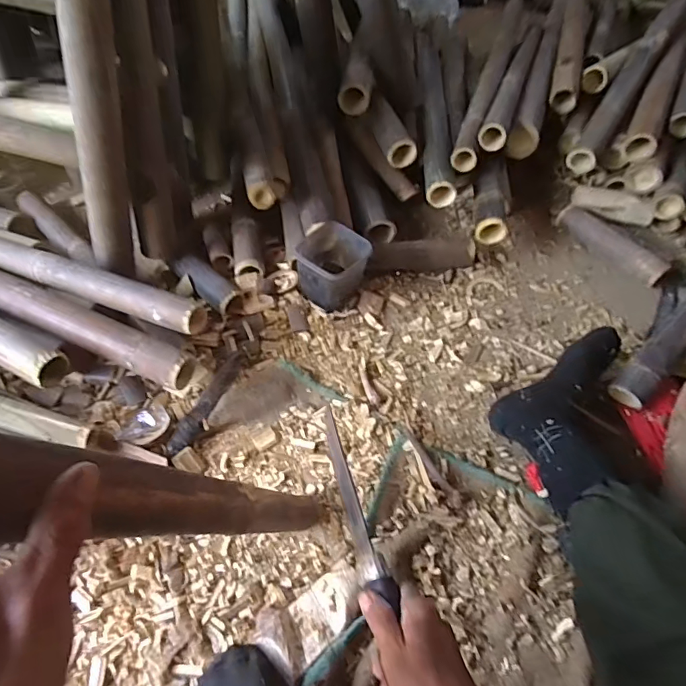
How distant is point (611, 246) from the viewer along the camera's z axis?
1.02 m

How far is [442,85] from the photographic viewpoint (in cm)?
124.5

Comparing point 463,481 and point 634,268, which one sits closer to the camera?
point 463,481

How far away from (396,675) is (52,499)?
313mm

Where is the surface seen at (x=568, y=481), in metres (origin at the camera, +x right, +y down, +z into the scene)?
(0.292, 0.183, 0.652)

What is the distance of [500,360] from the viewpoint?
887mm

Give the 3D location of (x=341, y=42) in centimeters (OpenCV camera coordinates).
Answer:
(-1.3, -83.5, 139.0)

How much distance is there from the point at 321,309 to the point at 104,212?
0.42 m

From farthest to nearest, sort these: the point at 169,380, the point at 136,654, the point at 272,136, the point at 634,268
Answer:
the point at 272,136, the point at 634,268, the point at 169,380, the point at 136,654

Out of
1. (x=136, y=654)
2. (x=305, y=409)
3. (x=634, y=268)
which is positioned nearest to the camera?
(x=136, y=654)

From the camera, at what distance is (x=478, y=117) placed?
3.418 feet

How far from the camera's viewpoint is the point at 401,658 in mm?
383

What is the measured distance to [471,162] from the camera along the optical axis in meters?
0.98

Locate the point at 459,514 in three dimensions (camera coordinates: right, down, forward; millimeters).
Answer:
(167, 253, 707)

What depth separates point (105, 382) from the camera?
82.0cm

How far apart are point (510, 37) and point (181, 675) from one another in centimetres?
149.0

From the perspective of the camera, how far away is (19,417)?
2.208ft

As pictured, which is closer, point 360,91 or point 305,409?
point 305,409

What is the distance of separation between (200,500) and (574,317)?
2.658ft

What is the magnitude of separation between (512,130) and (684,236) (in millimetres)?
400

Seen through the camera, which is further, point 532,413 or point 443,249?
point 443,249

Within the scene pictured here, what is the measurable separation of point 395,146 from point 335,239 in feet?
0.85

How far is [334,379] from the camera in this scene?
846mm
